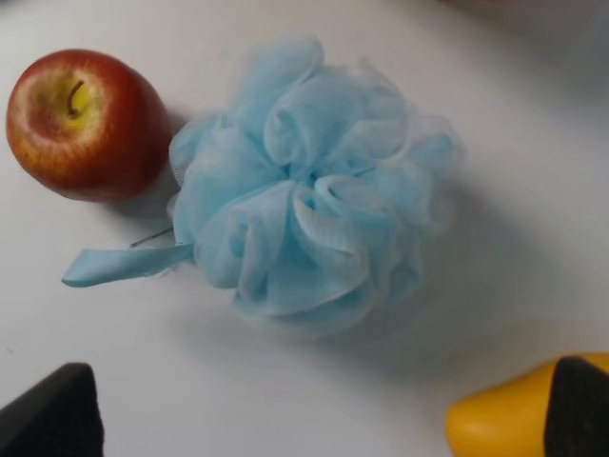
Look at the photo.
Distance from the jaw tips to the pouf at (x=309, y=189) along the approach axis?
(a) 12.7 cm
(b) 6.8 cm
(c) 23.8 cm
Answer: a
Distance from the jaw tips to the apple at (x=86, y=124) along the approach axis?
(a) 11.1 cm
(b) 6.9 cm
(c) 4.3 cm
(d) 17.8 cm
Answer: d
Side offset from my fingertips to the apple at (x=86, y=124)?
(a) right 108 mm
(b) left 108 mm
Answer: b
